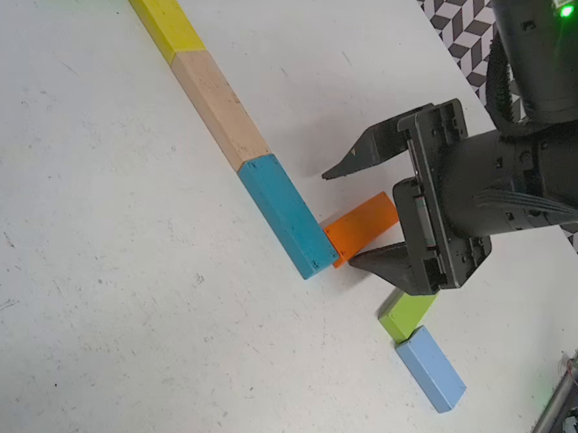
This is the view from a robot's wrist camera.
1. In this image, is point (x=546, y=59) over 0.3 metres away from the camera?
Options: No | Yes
No
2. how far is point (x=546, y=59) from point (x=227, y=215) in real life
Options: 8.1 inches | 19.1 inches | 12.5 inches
8.1 inches
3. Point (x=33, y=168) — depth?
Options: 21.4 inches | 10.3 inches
10.3 inches
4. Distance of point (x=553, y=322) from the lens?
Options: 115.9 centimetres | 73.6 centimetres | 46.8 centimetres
46.8 centimetres
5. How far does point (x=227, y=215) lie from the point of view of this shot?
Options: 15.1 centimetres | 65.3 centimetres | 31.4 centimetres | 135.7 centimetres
31.4 centimetres
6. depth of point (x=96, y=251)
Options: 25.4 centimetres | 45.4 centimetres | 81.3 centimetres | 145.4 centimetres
25.4 centimetres
